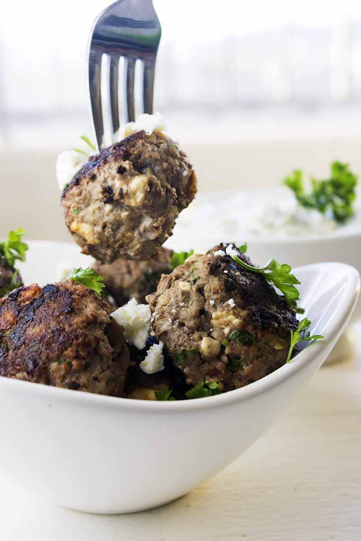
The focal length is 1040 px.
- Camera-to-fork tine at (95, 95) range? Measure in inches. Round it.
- 14 inches
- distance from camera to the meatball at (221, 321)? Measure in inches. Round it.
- 12 inches
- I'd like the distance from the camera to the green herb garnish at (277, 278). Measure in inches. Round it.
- 13 inches
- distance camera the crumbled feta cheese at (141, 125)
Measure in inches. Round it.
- 13 inches
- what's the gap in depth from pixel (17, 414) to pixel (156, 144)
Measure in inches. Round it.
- 2 inches
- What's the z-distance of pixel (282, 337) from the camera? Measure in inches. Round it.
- 12 inches
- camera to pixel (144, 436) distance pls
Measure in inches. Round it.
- 11 inches
